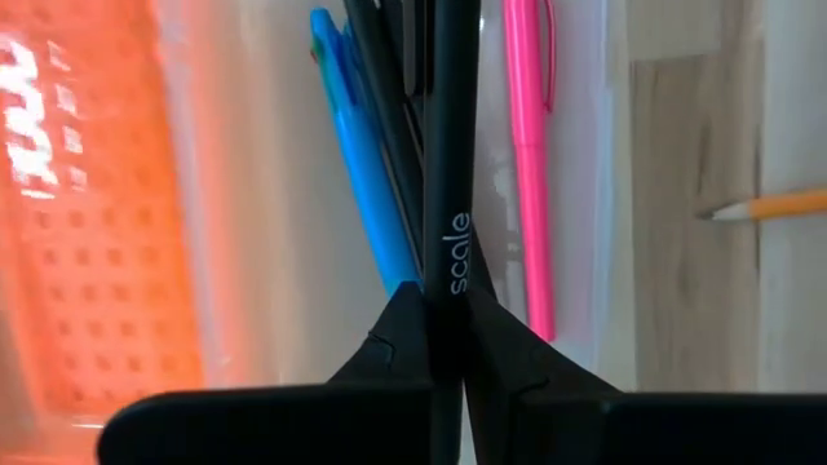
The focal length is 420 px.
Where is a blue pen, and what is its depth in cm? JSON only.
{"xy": [383, 221], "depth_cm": 15.1}
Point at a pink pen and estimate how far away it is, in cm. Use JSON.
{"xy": [530, 103], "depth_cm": 14.3}
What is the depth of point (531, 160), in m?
0.146
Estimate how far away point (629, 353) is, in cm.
16.2
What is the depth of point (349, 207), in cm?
16.6
